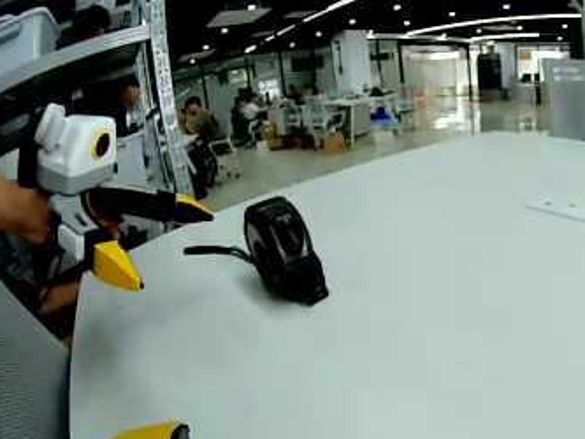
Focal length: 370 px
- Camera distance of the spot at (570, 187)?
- It's 0.45 meters away.
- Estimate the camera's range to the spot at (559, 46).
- Its depth is about 4.03 meters.
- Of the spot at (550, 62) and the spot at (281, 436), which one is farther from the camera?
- I'd go with the spot at (550, 62).
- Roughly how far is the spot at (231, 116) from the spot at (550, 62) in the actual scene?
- 5.37 meters or so.
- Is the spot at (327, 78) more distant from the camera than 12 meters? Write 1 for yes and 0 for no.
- 0
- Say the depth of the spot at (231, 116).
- Roughly 5.81 meters from the viewpoint.
